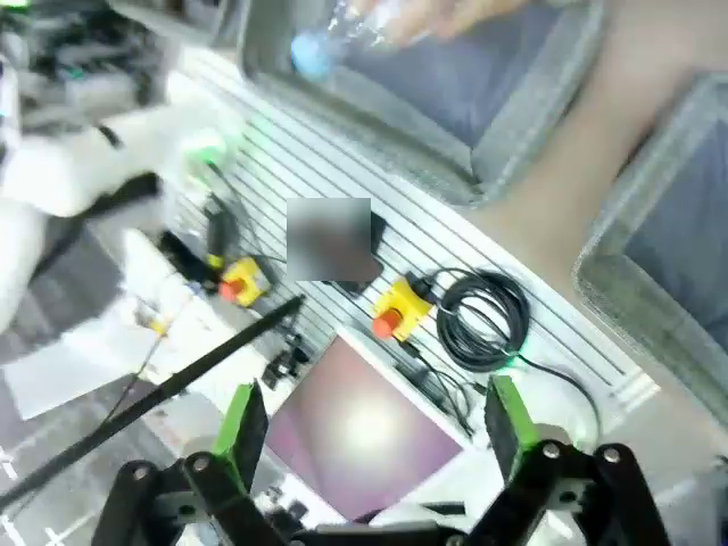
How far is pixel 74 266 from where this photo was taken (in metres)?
3.127

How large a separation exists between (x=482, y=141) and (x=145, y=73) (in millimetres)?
2372

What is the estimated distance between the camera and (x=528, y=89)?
12.08 inches

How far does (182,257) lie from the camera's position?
3.181ft

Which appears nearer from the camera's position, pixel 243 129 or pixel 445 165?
pixel 445 165

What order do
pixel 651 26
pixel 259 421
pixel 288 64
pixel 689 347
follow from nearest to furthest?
pixel 259 421 < pixel 651 26 < pixel 689 347 < pixel 288 64

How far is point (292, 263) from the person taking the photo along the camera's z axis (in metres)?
0.792

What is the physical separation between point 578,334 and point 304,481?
65.2 cm

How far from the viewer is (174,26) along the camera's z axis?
0.412 metres

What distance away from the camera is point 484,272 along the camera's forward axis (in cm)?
59.4

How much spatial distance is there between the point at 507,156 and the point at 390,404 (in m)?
0.517

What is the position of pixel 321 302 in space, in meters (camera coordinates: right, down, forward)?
(-0.084, 0.041, 0.796)

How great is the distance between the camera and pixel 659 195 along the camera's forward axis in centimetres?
29.1

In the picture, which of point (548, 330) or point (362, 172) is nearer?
point (548, 330)

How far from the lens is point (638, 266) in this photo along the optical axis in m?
0.326

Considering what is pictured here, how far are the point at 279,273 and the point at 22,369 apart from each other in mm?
742

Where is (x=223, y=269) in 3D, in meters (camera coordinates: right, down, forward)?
(-0.327, -0.028, 0.917)

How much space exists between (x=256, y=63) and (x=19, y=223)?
0.477 m

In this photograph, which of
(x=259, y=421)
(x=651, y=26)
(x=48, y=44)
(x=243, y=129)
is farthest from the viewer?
(x=48, y=44)

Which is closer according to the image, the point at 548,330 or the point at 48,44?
the point at 548,330

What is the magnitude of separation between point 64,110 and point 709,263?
2488 mm

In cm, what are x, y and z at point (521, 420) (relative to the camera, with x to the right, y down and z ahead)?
(4.5, 4.0, 10.9)

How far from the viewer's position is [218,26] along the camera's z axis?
1.225ft
